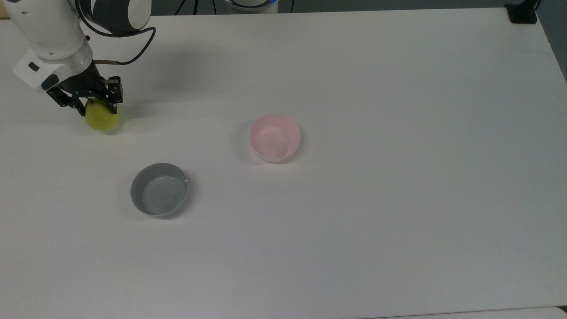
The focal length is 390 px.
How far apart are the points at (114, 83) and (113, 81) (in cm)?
0.6
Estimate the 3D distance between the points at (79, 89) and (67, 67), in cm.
7.4
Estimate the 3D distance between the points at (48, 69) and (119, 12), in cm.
16.6
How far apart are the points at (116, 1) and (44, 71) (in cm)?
18.2
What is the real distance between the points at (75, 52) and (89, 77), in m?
0.077
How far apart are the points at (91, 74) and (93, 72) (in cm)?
0.7
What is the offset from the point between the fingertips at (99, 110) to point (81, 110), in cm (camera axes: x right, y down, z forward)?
-2.7, 0.3, -2.6
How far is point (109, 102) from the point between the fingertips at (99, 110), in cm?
6.3
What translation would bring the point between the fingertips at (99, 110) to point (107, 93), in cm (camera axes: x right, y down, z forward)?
3.7, -3.3, -4.0
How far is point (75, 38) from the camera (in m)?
0.664
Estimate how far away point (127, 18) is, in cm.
63.6
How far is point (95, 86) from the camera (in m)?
0.791
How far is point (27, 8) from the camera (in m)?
0.571
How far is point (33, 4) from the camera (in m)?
0.569
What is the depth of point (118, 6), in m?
0.620
